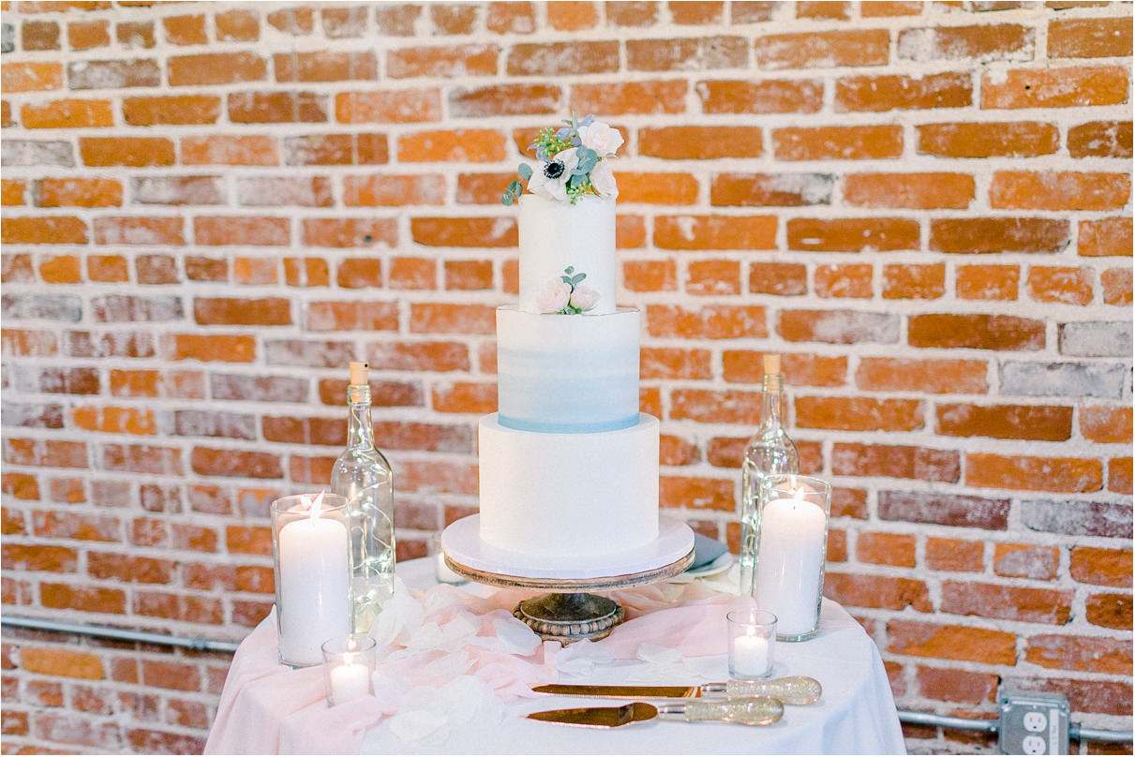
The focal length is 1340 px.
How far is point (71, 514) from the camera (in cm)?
221.7
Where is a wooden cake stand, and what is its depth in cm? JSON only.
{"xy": [569, 576], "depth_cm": 147.8}
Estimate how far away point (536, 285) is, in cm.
156.8
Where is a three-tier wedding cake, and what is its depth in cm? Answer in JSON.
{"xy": [570, 372], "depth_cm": 153.3}
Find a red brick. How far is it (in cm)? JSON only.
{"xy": [988, 140], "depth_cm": 180.8}
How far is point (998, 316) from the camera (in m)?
1.84
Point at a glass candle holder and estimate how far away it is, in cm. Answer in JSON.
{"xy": [310, 573], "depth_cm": 147.8}
